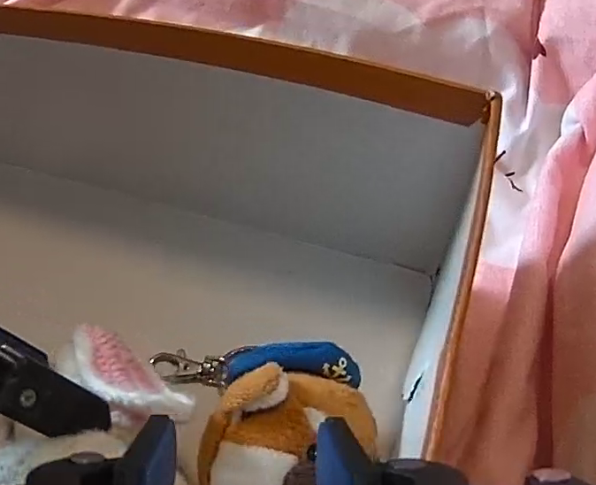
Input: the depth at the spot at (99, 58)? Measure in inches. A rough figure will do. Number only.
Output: 10
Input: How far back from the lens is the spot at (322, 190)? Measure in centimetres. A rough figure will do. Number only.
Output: 29
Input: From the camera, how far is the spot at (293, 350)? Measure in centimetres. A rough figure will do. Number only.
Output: 23
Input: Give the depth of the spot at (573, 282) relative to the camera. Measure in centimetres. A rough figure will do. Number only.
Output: 25
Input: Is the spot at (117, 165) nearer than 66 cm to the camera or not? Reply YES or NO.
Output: YES
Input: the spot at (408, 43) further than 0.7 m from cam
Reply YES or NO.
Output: NO
